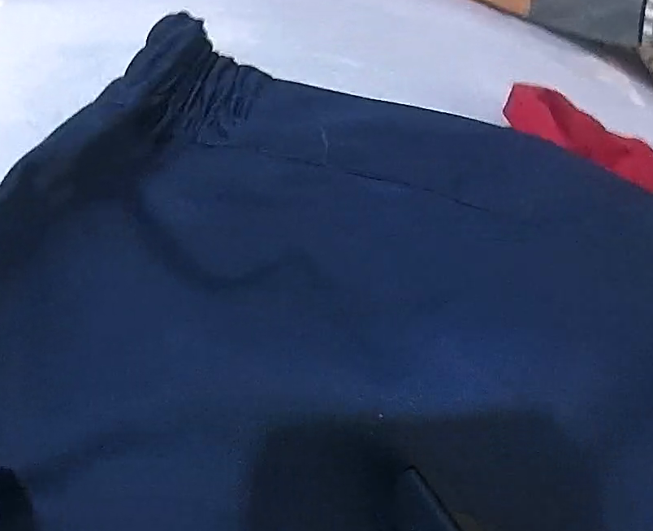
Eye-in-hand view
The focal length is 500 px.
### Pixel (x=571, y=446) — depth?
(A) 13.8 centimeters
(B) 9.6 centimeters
A

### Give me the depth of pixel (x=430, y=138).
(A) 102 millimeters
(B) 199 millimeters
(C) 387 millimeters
B

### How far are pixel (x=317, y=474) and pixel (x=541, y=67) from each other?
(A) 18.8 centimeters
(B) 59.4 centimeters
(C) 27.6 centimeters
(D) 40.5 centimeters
D

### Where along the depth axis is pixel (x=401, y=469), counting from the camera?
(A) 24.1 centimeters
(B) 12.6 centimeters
B

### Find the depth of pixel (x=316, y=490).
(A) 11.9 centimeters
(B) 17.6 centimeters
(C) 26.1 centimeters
A

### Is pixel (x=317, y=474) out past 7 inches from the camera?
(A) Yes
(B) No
B

